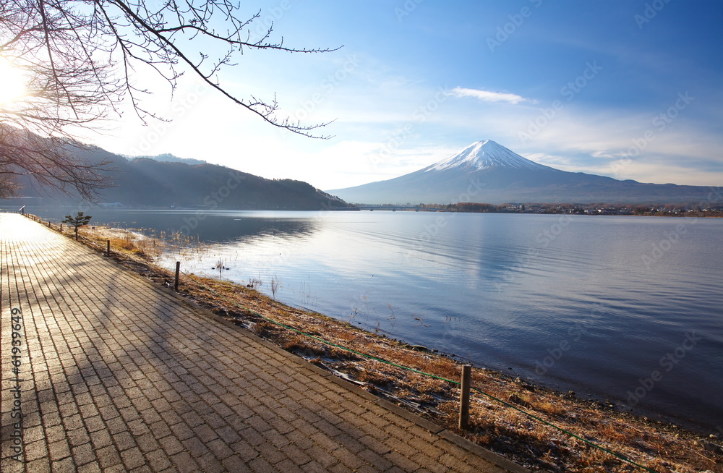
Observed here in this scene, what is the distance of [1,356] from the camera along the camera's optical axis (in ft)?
16.8

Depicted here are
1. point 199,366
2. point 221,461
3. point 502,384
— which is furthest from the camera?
point 502,384

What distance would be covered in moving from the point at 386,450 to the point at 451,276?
67.6 feet

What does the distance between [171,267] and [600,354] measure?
20.6m

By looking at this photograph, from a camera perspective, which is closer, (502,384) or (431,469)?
(431,469)

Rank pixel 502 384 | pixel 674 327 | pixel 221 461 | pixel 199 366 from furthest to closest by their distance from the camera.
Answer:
pixel 674 327 > pixel 502 384 > pixel 199 366 > pixel 221 461

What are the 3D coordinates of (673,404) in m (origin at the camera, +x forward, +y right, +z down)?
(8.47, 7.13, 3.84)

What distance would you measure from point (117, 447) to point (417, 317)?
39.4 ft

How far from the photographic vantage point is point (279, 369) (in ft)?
17.4

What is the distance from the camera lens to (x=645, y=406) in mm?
8297

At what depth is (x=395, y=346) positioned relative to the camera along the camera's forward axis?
35.1ft

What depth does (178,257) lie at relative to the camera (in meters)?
26.1

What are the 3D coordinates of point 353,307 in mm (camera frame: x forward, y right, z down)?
(15656, -351, 3008)

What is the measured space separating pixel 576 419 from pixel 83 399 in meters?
7.70

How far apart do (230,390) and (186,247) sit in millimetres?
29891

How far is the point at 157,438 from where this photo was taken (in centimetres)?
353

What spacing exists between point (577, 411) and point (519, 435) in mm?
3973

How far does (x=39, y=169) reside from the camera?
551cm

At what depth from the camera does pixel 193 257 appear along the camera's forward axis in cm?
2655

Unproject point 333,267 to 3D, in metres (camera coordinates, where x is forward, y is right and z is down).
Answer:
(25.67, -1.93, 2.13)

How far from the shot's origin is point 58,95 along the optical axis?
4500 mm

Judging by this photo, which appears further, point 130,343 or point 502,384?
point 502,384

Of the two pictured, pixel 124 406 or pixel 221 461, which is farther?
pixel 124 406
